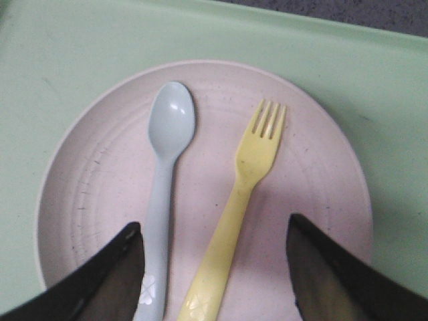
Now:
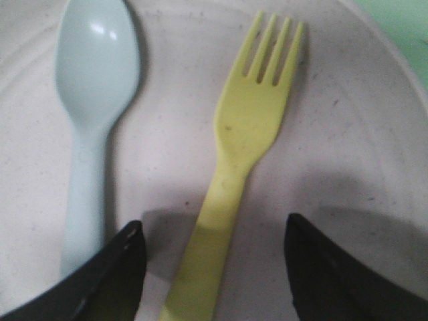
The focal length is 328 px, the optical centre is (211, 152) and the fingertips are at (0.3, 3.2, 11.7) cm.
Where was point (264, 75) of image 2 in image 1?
[265, 133]
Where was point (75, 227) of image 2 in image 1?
[152, 213]
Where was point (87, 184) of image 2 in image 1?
[162, 189]
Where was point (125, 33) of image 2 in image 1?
[187, 107]
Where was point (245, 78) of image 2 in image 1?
[253, 134]
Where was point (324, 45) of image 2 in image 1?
[298, 118]
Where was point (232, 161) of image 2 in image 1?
[244, 180]
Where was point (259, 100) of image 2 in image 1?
[261, 147]
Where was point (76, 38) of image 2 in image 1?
[161, 109]
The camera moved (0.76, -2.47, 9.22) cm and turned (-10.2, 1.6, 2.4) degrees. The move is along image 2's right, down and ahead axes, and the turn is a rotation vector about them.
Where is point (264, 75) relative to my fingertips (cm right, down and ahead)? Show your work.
In image 1: (265, 133)
Lens distortion: small, but there's too little parallax to triangulate reliably
Depth ≈ 12.5 cm
Right of the camera = (x - centre x) · depth / focal length = (264 - 211) · 12.5 / 328 = 2.0 cm
Down from the camera = (y - centre y) · depth / focal length = (75 - 152) · 12.5 / 328 = -2.9 cm
From the fingertips = (right, down, depth) - fingertips = (2.0, -2.9, 12.5) - (0.3, 3.2, 11.7) = (1.7, -6.1, 0.8) cm
Between the fingers? no
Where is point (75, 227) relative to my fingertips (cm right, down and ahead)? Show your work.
In image 1: (152, 213)
Lens distortion: small
With the camera's turn undone = (152, 213) rotated by (10.2, -1.6, -2.4) degrees = (145, 157)
Disparity in x = 145 - 75 = 70 px
Pixels from centre = 145 - 211 = -66 px
Depth = (focal length · move right - pixels from centre · move ahead) / disparity = (328 · 0.76 - (-66) · 9.22) / 70 = (249.28 - (-608.52)) / 70 = 857.8 / 70 = 12.3 cm
Right of the camera = (x - centre x) · depth / focal length = (75 - 211) · 12.3 / 328 = -5.1 cm
Down from the camera = (y - centre y) · depth / focal length = (227 - 152) · 12.3 / 328 = 2.8 cm
From the fingertips = (right, down, depth) - fingertips = (-5.1, 2.8, 12.3) - (0.3, 3.2, 11.7) = (-5.4, -0.4, 0.6) cm
Between the fingers? no
